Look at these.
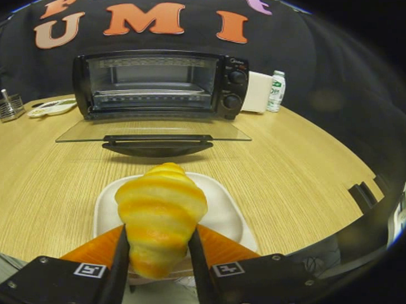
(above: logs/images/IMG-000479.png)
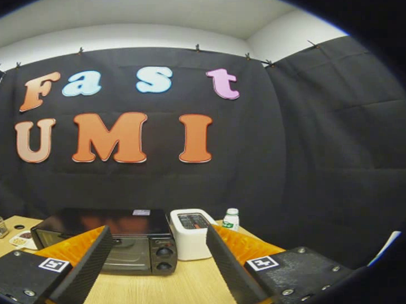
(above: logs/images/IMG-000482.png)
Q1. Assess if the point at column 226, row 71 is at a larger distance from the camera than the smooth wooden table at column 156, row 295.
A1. yes

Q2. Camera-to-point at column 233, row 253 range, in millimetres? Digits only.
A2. 94

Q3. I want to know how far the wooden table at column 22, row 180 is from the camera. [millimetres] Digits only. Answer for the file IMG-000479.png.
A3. 153

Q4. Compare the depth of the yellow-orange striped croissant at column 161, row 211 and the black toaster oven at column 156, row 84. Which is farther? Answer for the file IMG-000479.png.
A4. black toaster oven

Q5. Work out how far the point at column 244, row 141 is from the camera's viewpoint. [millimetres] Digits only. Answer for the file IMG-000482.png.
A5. 955

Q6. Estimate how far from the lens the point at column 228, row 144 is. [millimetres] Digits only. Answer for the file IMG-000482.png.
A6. 919

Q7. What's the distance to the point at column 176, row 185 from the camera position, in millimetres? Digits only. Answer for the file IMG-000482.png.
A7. 813

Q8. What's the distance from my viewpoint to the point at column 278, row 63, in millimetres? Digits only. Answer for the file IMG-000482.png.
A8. 996

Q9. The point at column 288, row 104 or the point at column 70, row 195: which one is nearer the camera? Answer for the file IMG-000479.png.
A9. point at column 70, row 195

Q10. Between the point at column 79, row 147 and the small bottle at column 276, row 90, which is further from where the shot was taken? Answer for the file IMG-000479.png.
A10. small bottle at column 276, row 90

